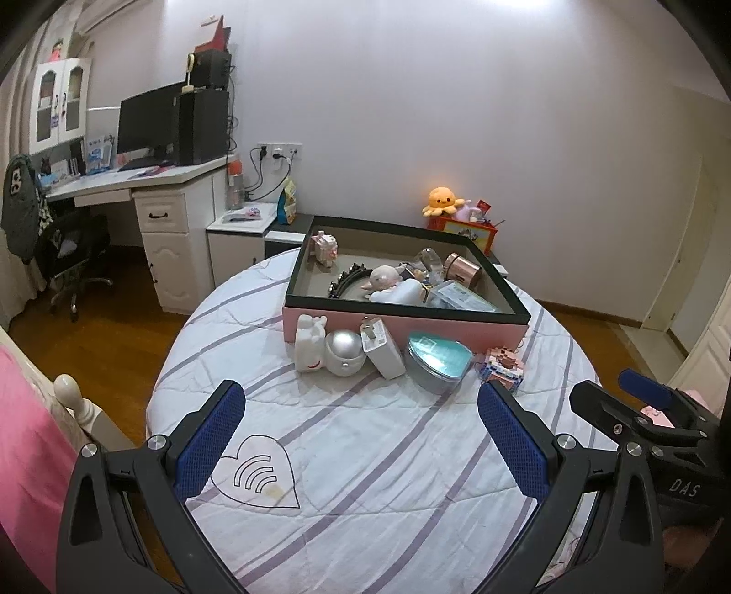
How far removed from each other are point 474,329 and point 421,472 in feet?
0.543

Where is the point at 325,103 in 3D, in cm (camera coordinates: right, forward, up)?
(-16.6, 115.5, 99.5)

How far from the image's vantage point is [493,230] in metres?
1.289

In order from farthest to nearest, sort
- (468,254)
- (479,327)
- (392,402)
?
1. (468,254)
2. (479,327)
3. (392,402)

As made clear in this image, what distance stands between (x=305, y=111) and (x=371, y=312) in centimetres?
136.2

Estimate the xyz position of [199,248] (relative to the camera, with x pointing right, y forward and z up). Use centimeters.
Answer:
(-73.7, 113.7, 24.2)

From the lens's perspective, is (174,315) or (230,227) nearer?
(230,227)

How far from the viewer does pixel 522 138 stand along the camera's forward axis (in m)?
1.177

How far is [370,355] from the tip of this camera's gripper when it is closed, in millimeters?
123

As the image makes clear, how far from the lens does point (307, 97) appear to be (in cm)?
113.3

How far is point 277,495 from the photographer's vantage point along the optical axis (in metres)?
0.158

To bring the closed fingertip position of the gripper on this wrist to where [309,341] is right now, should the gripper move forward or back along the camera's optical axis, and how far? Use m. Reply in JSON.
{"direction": "forward", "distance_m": 0.104}

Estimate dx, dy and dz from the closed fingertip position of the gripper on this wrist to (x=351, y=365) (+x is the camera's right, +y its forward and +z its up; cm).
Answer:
(-0.7, 11.7, -2.3)

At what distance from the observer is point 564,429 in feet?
0.726

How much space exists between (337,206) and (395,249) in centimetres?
110.2

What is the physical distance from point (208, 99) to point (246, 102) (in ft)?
0.909

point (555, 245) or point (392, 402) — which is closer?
point (392, 402)

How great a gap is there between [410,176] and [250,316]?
52.02 inches

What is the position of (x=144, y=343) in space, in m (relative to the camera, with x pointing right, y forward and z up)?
(-1.051, 1.072, -0.209)

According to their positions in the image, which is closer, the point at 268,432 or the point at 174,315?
the point at 268,432

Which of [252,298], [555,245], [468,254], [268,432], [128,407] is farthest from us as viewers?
[555,245]

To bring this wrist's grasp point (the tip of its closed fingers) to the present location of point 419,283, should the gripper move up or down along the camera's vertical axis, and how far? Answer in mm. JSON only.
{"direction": "up", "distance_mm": 54}

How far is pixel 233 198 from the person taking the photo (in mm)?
1319

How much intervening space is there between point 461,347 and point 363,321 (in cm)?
10.5

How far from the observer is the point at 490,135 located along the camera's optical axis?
119.8 centimetres

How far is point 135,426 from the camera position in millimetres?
746

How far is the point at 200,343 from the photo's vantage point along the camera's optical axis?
0.860ft
